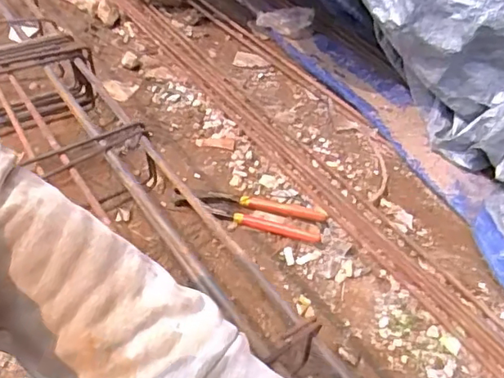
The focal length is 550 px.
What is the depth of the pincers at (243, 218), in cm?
79.1
